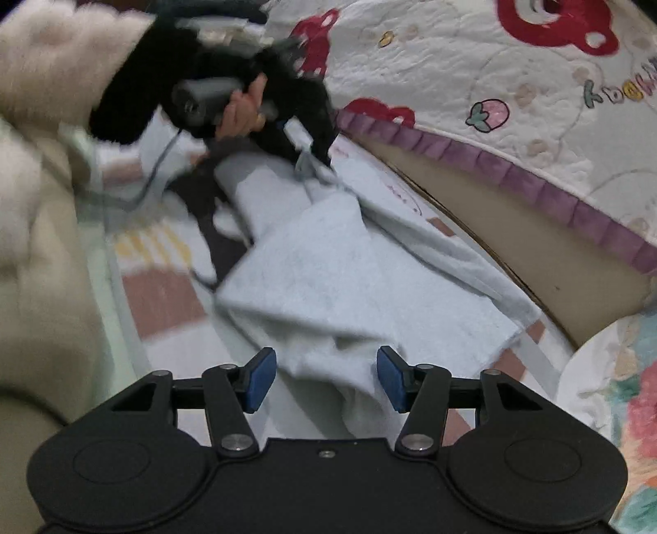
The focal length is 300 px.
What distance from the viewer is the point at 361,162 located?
500 millimetres

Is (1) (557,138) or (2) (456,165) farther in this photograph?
(2) (456,165)

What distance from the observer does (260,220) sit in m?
0.28

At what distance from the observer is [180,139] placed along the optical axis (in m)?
0.40

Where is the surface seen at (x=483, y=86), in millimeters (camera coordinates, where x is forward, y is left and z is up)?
(379, -261, 328)

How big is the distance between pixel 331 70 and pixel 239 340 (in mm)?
680

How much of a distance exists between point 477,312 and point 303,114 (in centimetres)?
28.9

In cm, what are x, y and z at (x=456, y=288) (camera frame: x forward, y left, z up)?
(33.2, -15.1, -0.4)

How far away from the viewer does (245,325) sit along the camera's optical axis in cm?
20.2

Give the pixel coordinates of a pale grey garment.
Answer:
(329, 279)

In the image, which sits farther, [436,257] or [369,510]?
[436,257]

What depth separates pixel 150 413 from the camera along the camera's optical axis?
60 millimetres

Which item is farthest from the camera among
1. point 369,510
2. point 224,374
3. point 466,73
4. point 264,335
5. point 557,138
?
point 466,73

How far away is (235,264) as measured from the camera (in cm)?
25.3

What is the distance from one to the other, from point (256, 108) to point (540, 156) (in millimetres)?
396

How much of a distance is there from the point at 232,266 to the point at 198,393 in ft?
0.59

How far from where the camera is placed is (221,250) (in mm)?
259

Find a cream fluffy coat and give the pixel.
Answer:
[37, 206]

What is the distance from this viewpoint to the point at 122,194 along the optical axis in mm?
267

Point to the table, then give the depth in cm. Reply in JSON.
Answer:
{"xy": [164, 304], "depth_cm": 20.1}
